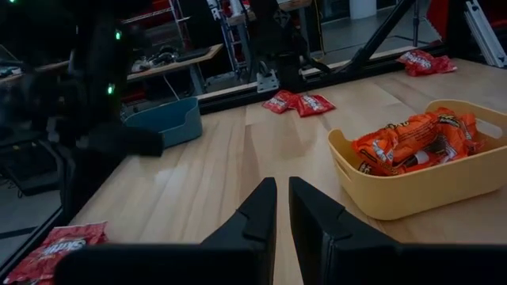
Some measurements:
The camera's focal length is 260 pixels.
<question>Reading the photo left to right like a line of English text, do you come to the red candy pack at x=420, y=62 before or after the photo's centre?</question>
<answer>after</answer>
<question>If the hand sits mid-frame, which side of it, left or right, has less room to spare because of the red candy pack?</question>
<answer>right</answer>
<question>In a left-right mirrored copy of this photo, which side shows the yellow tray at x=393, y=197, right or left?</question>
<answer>left</answer>
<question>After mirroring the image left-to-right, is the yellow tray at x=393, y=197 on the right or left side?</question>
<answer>left</answer>
